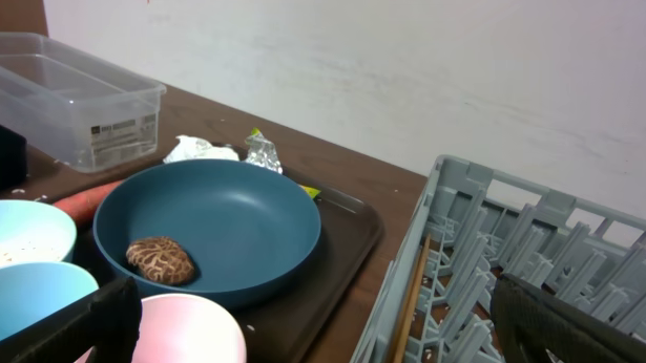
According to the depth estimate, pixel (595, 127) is 0.491 m from the camera.
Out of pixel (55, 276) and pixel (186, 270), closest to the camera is pixel (55, 276).
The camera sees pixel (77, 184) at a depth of 0.393 m.
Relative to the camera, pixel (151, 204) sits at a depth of 0.355 m.
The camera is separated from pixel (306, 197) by 0.372 m.
